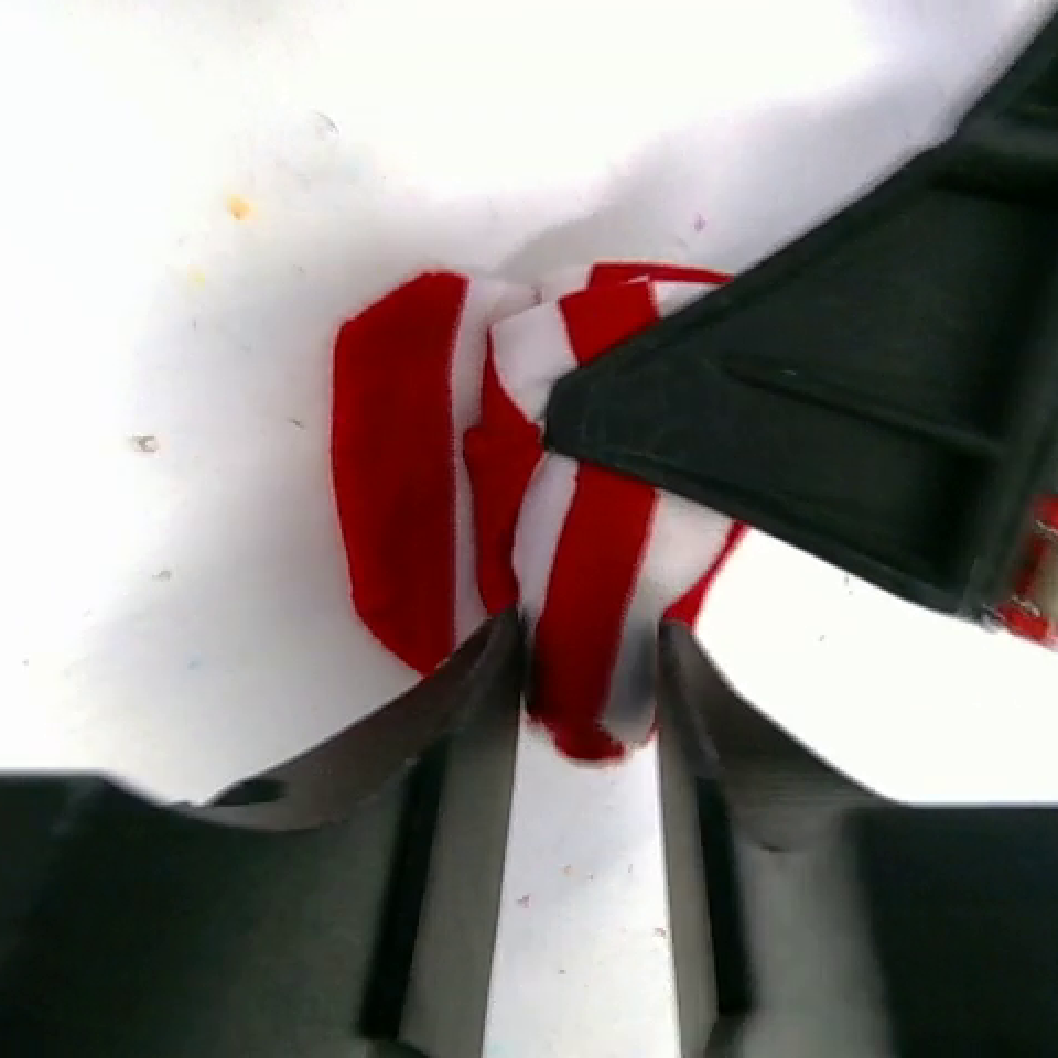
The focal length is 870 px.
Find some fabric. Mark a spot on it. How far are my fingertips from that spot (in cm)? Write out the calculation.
Where the fingertips would meet: at (590, 637), depth: about 14.9 cm
Fabric: at (468, 523), depth: about 17.0 cm
Ahead = object depth - fingertip depth = 17.0 - 14.9 = 2.1 cm
Right of the fingertips: about -2.5 cm
Down from the fingertips: about -2.0 cm
Total distance = sqrt(ahead^2 + right^2 + down^2) = sqrt(2.1^2 + (-2.5)^2 + (-2.0)^2) = 3.8 cm
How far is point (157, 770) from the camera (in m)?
0.153
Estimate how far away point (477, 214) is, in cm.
16.9
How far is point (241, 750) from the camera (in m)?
0.160
